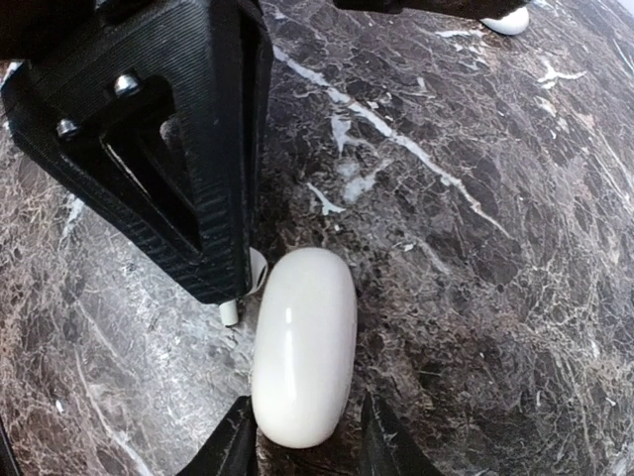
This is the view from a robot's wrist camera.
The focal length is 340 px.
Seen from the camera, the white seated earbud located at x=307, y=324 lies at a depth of 8 cm.
